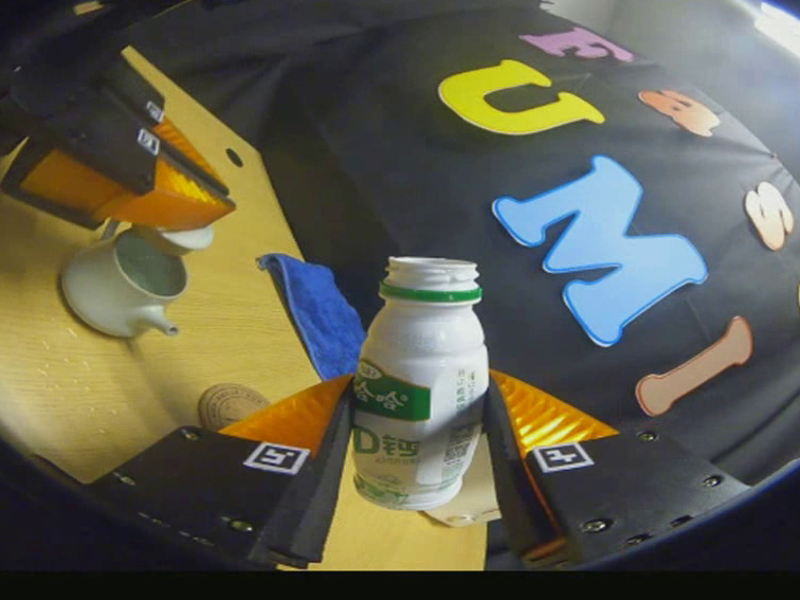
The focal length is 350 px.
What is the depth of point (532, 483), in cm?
6.9
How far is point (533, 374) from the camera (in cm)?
48.1
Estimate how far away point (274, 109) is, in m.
0.761
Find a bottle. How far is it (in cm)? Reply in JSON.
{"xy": [418, 383], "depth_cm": 11.6}
